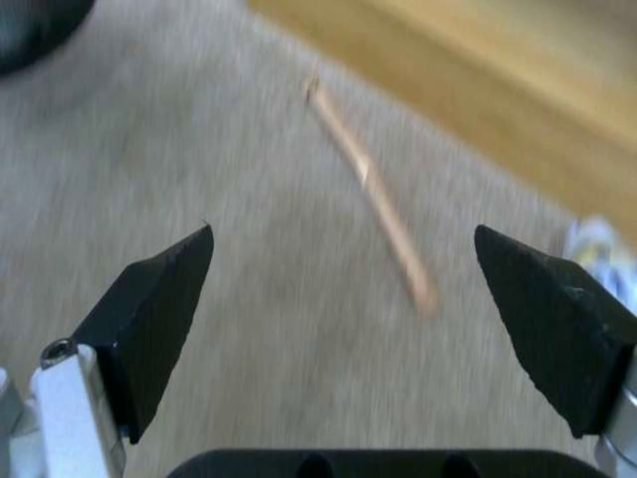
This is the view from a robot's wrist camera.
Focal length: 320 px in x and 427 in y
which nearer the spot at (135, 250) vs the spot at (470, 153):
The spot at (135, 250)
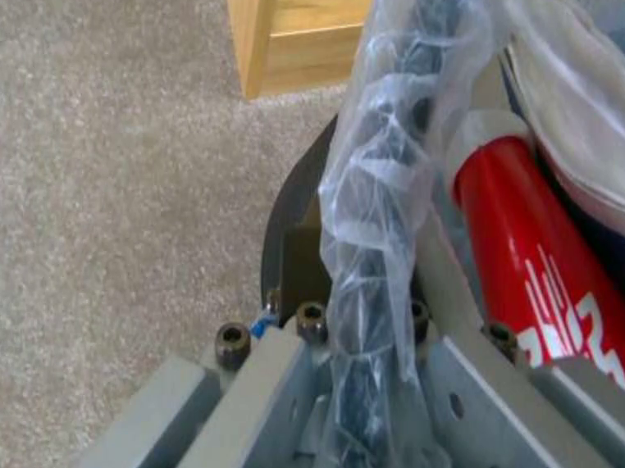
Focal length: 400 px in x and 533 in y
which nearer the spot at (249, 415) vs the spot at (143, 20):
The spot at (249, 415)
